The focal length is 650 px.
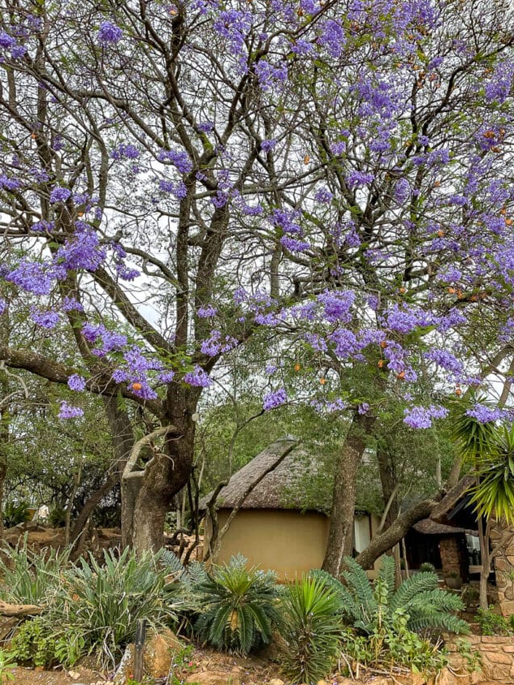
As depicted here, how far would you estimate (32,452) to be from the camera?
12.4m

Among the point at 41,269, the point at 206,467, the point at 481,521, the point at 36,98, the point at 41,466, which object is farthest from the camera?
the point at 206,467

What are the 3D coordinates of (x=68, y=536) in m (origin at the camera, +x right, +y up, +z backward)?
(-3.90, -4.02, -13.76)

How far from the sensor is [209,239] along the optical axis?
8.51m

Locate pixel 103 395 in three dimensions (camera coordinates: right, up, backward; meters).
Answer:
(-1.97, -0.68, -8.45)

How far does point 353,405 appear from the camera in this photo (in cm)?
854

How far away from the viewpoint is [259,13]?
7.18 metres

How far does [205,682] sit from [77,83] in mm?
6972

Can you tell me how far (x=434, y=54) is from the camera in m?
8.65

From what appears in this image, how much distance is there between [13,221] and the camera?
7.07 meters

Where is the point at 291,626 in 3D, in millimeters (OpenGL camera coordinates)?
(355, -2928, -6848)

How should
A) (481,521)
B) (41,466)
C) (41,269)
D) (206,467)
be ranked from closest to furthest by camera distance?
(41,269)
(481,521)
(41,466)
(206,467)

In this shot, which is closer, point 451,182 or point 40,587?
point 40,587

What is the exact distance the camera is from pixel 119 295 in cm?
783

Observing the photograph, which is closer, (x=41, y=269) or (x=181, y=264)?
(x=41, y=269)

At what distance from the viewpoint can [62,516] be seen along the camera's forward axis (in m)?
18.2

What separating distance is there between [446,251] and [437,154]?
120 cm

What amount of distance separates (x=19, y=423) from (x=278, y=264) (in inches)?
243

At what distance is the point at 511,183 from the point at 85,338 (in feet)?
19.3

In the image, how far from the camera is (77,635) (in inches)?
244

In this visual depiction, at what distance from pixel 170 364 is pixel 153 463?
5.74ft

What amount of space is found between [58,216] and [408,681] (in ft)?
20.8
